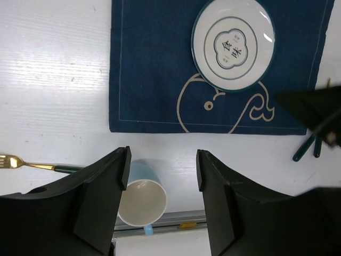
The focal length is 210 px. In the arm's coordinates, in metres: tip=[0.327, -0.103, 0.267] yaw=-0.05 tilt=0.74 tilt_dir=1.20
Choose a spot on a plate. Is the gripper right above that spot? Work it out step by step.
Plate: at (233, 45)
Going straight down, the gripper lands at: (130, 113)
Offset right in the image ≈ 0.203 m
Offset up in the image ≈ 0.132 m
Image right, in the arm's axes = (cos(yaw), sin(yaw)) = (cos(-0.05), sin(-0.05)) = (0.999, -0.050)
Image up, in the arm's axes = (-sin(yaw), cos(yaw)) = (0.050, 0.999)
Move = offset right × image right + offset up × image up = 0.203 × (0.999, -0.050) + 0.132 × (0.050, 0.999) = (0.209, 0.122) m
Goal = tip + move = (0.327, -0.103) + (0.209, 0.122) = (0.536, 0.019) m
Distance to move = √(0.209² + 0.122²) = 0.242 m
Lined up (within 0.02 m)? 0.242 ≥ 0.02, so no
